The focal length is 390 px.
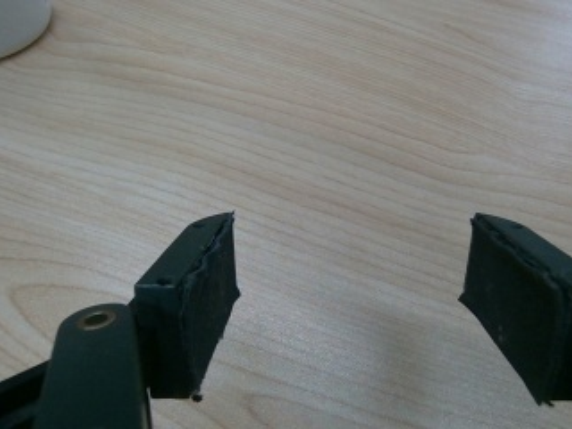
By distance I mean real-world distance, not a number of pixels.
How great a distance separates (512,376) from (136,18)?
0.25 m

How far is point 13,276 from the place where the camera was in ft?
0.47

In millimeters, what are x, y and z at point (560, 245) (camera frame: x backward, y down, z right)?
(-144, 12, 108)

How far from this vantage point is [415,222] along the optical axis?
0.494ft

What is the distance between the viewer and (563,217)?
0.15m

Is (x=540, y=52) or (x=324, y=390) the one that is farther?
(x=540, y=52)

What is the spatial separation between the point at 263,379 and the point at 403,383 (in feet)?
0.14

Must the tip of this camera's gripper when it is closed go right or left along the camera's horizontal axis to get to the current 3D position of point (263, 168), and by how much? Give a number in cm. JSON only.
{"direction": "left", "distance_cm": 2.7}

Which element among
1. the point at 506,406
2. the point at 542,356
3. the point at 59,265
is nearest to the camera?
the point at 542,356

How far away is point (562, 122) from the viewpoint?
7.05 inches

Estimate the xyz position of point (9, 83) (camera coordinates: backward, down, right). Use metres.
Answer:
(-0.196, -0.063, -0.131)

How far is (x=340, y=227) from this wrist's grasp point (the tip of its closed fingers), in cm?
3.9

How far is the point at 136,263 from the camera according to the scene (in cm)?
14.4

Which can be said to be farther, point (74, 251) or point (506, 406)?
point (74, 251)

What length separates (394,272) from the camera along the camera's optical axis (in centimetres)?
14.0

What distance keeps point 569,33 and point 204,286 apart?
0.26 meters

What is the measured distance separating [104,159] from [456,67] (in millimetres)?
180

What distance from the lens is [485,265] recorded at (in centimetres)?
8.8

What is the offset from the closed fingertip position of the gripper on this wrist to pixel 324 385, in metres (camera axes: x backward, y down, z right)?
(-0.009, 0.047, -0.006)

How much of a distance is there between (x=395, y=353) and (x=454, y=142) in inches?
4.00

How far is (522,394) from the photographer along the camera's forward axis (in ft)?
0.38

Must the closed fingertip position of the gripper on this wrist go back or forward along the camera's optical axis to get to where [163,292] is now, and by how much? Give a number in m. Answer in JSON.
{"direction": "back", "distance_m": 0.045}

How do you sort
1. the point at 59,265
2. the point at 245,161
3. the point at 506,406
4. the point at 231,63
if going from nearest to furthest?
the point at 506,406
the point at 59,265
the point at 245,161
the point at 231,63

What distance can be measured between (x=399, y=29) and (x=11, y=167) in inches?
8.07

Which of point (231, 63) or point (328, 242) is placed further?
point (231, 63)

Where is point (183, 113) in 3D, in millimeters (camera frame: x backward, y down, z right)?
(-184, -47, -47)

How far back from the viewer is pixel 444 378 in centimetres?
12.0
